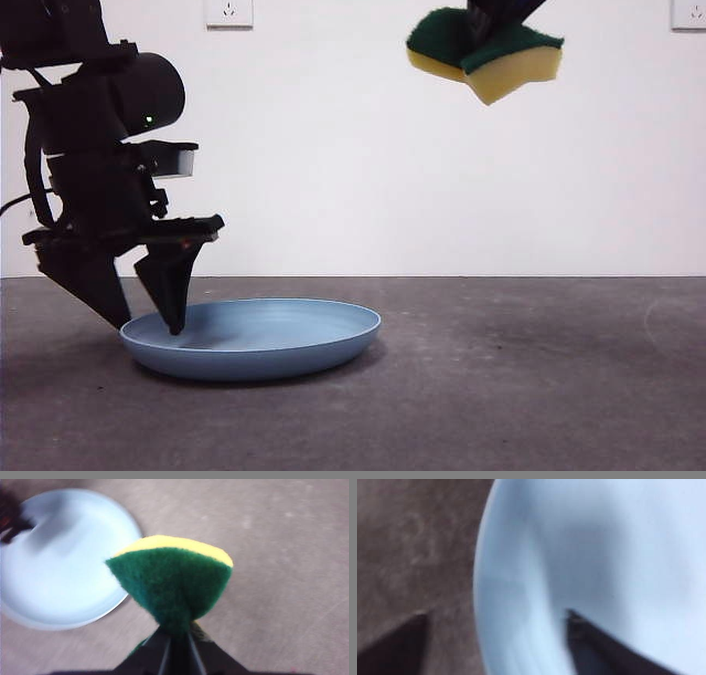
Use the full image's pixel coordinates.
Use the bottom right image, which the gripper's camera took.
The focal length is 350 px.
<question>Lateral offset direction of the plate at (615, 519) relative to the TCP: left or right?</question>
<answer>right</answer>
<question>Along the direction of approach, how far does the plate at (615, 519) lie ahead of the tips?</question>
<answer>3.5 cm</answer>
